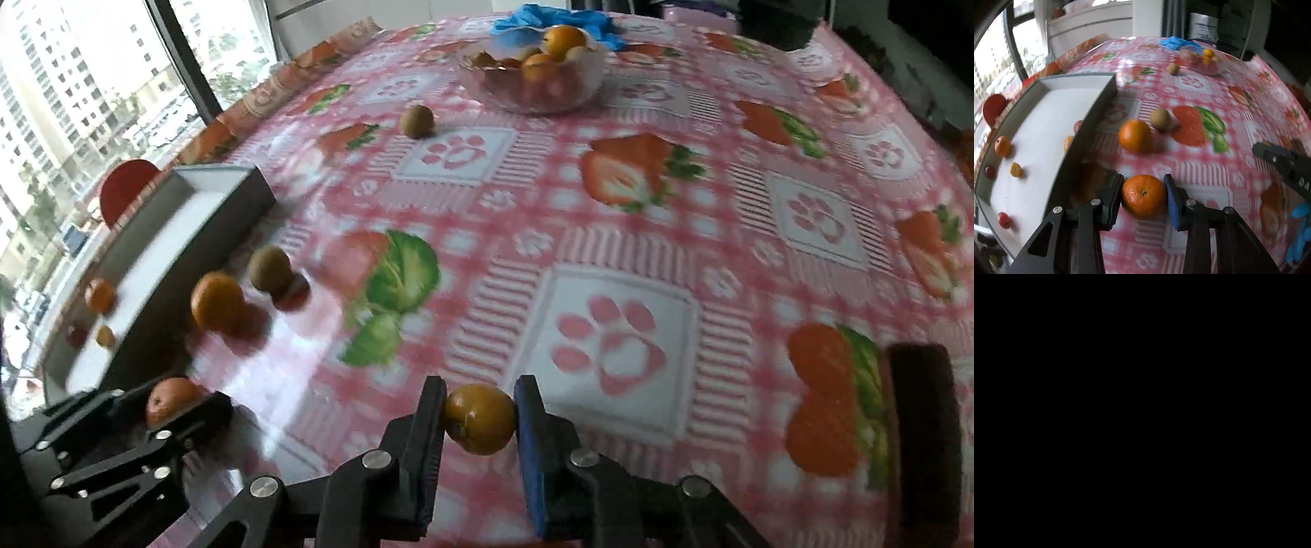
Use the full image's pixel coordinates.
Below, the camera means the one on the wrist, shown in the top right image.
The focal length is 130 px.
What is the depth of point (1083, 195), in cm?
11.9
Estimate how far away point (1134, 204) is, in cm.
8.8
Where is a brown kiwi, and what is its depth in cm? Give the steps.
Pixel: (1160, 119)
Endpoints: (1149, 114), (1170, 123)
Apparent size = sqrt((1170 - 1149)^2 + (123 - 114)^2) = 23 px
Actual size ≈ 2.7 cm
Distance = focal length * actual size / apparent size = 130 * 2.7 / 23 = 15.3 cm
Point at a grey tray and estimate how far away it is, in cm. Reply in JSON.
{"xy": [1092, 118], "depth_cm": 14.8}
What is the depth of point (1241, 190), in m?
0.119
